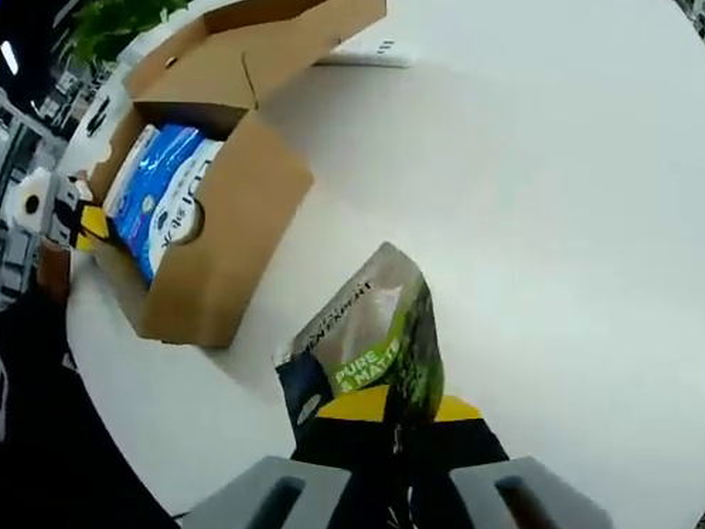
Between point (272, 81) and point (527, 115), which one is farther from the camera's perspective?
point (527, 115)

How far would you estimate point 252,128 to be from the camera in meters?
0.159

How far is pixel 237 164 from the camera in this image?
0.162m

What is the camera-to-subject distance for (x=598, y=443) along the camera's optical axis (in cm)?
11.9

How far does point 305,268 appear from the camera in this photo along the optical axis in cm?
21.9

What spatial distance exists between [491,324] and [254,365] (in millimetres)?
175

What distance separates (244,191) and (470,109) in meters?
0.186

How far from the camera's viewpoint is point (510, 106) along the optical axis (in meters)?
0.196

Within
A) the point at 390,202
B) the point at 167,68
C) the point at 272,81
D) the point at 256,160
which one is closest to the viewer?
the point at 272,81

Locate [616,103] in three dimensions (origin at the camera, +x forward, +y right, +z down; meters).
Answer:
(0.161, 0.237, -0.149)

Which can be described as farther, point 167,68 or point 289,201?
point 167,68

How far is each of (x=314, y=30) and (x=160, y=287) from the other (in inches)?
7.23

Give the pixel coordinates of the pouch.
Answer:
[370,341]

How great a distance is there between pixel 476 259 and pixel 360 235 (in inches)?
3.22

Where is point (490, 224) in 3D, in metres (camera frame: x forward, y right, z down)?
(0.182, 0.091, -0.027)

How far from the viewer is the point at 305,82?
0.917 feet

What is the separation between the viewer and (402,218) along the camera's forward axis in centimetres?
20.3

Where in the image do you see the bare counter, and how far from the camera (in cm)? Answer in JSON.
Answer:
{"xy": [578, 193], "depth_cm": 16.4}

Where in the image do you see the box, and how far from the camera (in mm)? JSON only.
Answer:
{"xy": [203, 243], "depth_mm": 163}

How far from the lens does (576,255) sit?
15.6 centimetres
